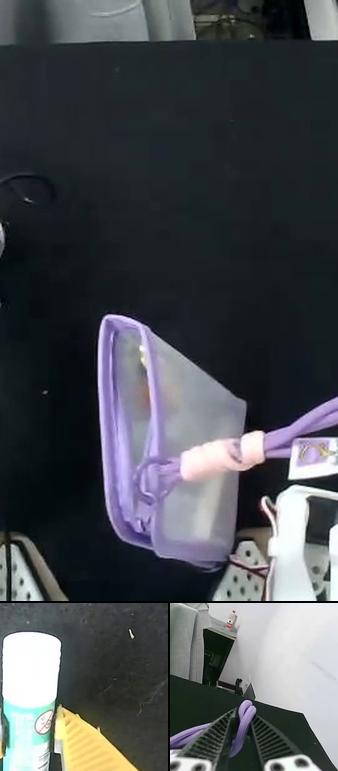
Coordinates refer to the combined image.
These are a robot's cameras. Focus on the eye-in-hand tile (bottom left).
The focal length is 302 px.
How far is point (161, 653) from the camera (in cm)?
12.6
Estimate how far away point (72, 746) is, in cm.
10.6
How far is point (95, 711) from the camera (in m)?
0.137
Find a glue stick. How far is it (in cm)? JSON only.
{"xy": [30, 710], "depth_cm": 11.0}
